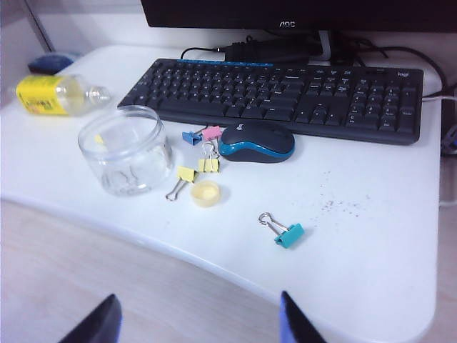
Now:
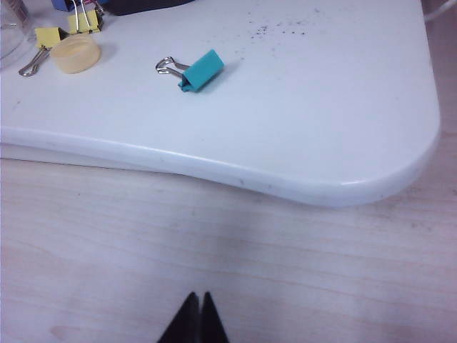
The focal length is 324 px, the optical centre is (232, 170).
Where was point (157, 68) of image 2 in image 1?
[259, 219]
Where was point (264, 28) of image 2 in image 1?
[331, 203]
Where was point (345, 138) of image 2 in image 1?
[375, 310]
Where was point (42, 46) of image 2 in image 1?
[180, 177]
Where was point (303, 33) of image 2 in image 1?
[356, 216]
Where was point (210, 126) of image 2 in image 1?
[293, 277]
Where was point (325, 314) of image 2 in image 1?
out of view
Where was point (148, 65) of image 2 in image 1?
[252, 214]
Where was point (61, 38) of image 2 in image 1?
[194, 176]
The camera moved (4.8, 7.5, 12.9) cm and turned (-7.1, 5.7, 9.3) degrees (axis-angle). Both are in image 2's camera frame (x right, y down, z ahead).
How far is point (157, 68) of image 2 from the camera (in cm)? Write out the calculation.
Match in image 1: (259, 219)
Lens distortion: small
With the camera's turn undone = (259, 219) rotated by (7.1, -5.7, -9.3) degrees = (231, 176)
Parallax in y = 176 - 68 = 108 px
Pixels from centre = 176 - 170 = 6 px
Depth = (focal length · move down - pixels from centre · move ahead) / parallax = (324 · 7.5 - 6 · 12.9) / 108 = (2430 - 77.4) / 108 = 2352.6 / 108 = 21.8 cm
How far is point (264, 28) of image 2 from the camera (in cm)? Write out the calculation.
Match in image 1: (331, 203)
Lens distortion: small
With the camera's turn undone = (331, 203) rotated by (7.1, -5.7, -9.3) degrees = (297, 149)
Parallax in y = 149 - 28 = 121 px
Pixels from centre = 149 - 170 = -21 px
Depth = (focal length · move down - pixels from centre · move ahead) / parallax = (324 · 7.5 - (-21) · 12.9) / 121 = (2430 - (-270.9)) / 121 = 2700.9 / 121 = 22.3 cm
